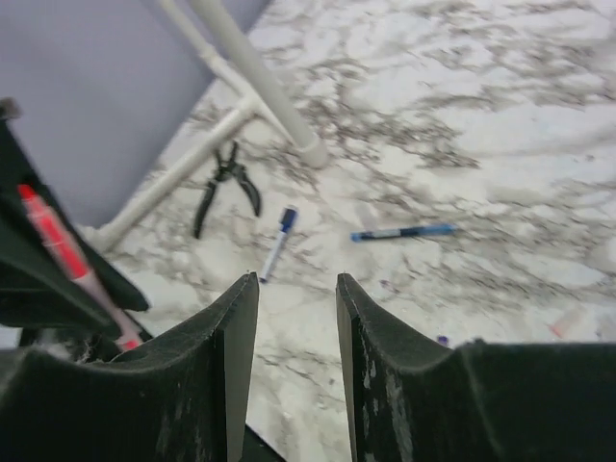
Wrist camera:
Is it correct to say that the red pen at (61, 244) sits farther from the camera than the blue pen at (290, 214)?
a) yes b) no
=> b
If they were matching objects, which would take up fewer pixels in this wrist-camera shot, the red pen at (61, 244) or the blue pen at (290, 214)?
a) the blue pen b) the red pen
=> a
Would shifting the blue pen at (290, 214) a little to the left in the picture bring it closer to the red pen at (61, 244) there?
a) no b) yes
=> b
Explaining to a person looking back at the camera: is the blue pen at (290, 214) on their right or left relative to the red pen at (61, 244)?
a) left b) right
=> a
